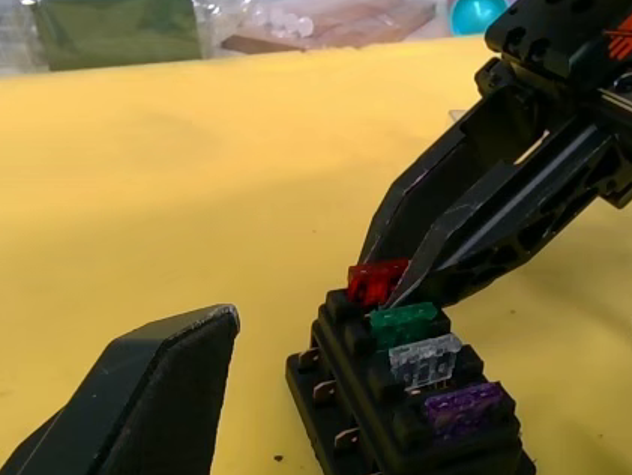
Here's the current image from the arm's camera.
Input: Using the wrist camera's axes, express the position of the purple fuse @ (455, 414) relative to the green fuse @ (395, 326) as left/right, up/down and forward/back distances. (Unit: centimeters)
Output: 1.4 centimeters right / 1.8 centimeters down / 1.8 centimeters back.
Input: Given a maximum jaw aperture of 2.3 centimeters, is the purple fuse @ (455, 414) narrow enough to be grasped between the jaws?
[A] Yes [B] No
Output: [A]
